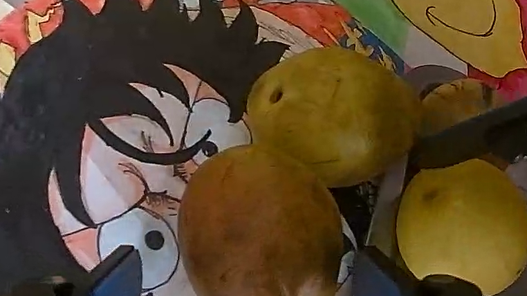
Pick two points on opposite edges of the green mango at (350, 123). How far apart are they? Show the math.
True span ~ 6.2 cm
Endpoints: (267, 72), (404, 156)
Span in the image = sqrt((404 - 267)**2 + (156 - 72)**2) = 161 px
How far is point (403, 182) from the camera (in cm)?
21.3
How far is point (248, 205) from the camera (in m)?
0.144
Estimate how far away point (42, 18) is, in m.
0.203
